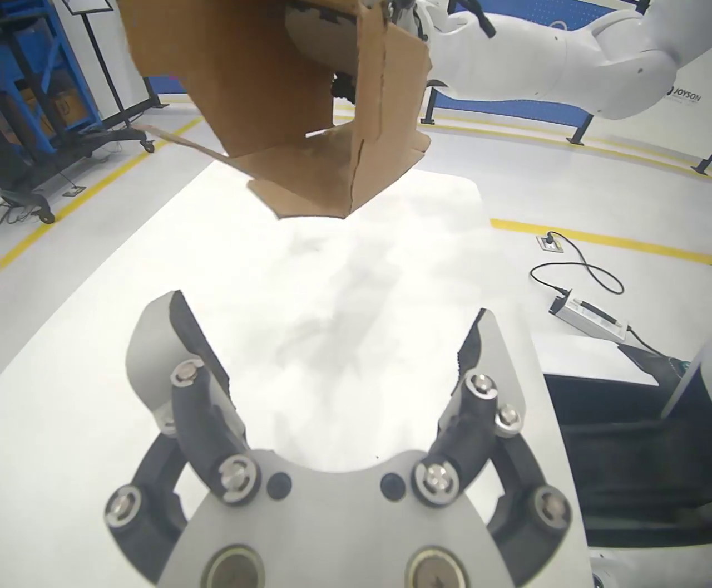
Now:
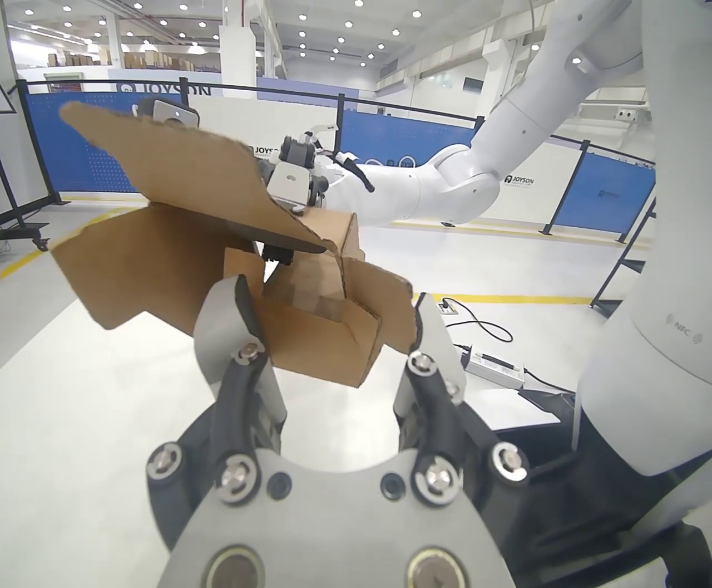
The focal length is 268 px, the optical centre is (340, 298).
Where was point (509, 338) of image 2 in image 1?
[620, 290]
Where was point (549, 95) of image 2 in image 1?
out of view
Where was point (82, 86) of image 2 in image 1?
out of view
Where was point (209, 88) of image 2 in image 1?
out of view
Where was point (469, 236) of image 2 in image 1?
[601, 160]
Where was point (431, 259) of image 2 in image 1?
[543, 183]
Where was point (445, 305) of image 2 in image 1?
[549, 240]
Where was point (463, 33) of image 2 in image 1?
out of view
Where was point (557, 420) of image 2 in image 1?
[655, 383]
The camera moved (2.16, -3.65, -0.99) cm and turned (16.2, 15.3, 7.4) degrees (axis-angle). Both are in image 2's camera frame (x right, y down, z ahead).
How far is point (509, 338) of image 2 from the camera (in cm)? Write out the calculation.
Same point in image 1: (620, 290)
Lens distortion: too large to triangulate
Depth by eye ≈ 153.9 cm
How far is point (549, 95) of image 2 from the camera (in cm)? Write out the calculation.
Same point in image 1: out of view, so can't triangulate
Depth by eye ≈ 33.1 cm
